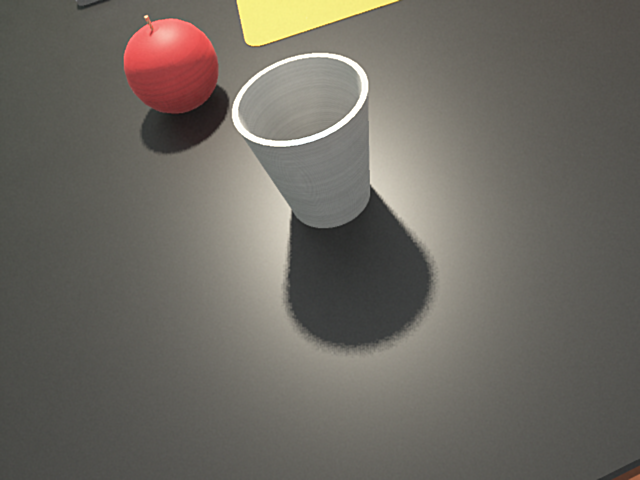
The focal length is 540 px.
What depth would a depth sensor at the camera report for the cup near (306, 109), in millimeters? 320
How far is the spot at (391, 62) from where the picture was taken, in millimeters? 407
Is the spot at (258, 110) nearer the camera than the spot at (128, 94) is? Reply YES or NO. YES
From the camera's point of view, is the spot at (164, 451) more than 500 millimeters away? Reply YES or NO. NO
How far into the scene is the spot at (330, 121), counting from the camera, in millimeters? 324
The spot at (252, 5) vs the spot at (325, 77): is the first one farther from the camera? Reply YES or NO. YES
